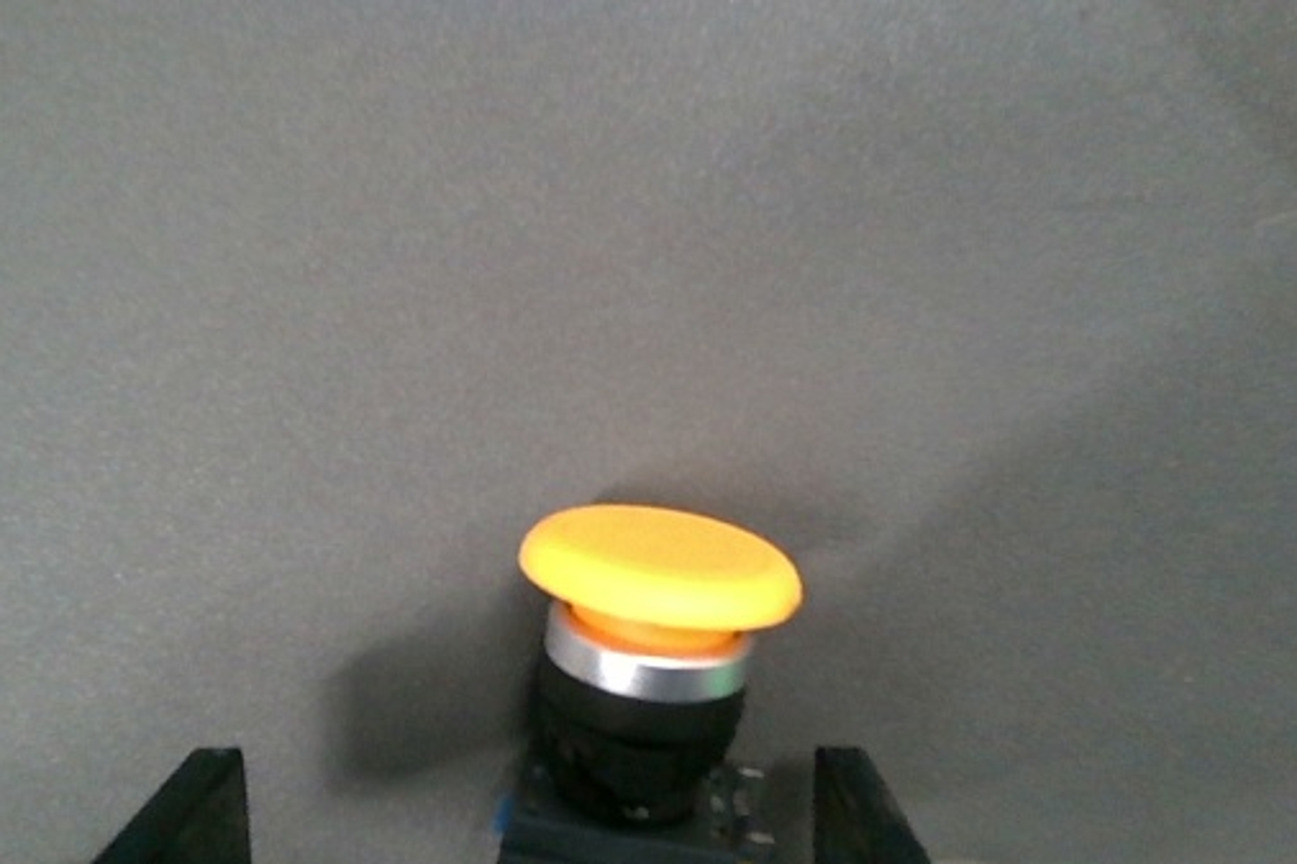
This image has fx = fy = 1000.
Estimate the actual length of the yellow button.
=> It's about 3.8 cm long.
